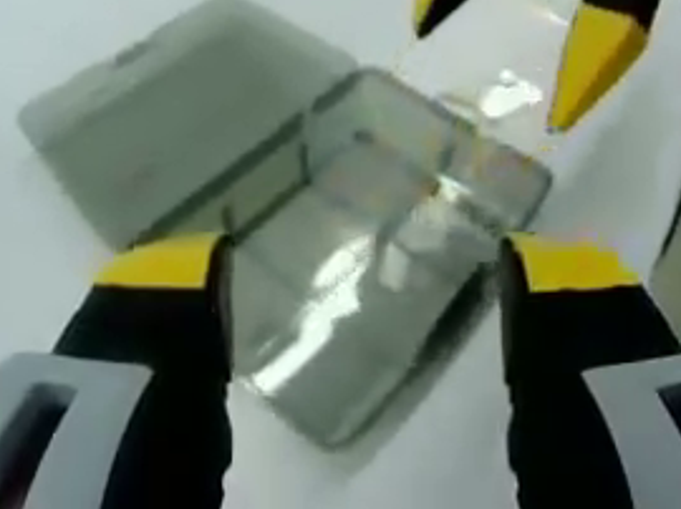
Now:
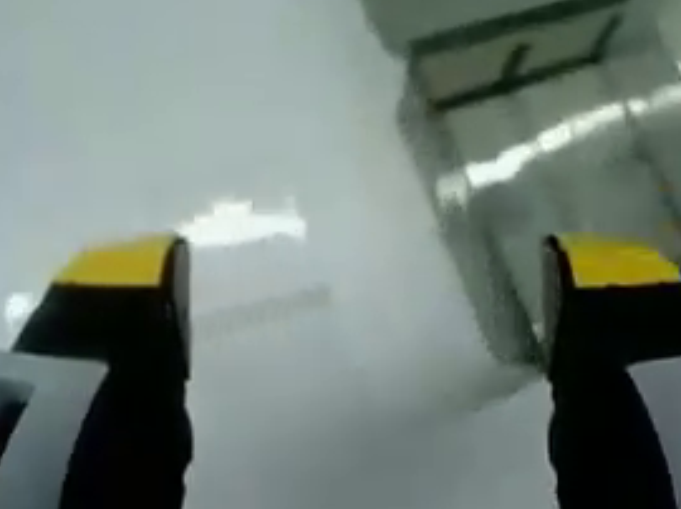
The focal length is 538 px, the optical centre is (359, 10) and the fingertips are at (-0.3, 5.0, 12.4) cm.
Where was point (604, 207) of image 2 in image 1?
[365, 297]
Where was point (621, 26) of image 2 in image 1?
[310, 149]
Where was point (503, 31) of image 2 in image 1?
[202, 201]
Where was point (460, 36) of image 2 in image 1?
[175, 216]
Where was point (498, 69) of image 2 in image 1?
[221, 228]
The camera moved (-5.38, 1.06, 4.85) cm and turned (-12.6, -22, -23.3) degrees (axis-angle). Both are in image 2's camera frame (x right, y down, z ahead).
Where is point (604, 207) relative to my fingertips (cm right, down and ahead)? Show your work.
Same point in image 1: (365, 297)
Lens distortion: too large to triangulate
Depth ≈ 19.6 cm
Right of the camera ≈ 10.2 cm
Down from the camera ≈ 8.2 cm
From the fingertips = (right, down, depth) - fingertips = (10.2, 8.2, 19.6) - (-0.3, 5.0, 12.4) = (10.5, 3.2, 7.2) cm
Between the fingers? no
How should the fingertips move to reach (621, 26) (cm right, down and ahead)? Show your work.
Same point in image 1: (310, 149)
Lens distortion: too large to triangulate
Depth ≈ 22.1 cm
Right of the camera ≈ 11.8 cm
Down from the camera ≈ 0.7 cm
From the fingertips = (right, down, depth) - fingertips = (11.8, 0.7, 22.1) - (-0.3, 5.0, 12.4) = (12.1, -4.3, 9.7) cm
Between the fingers? no
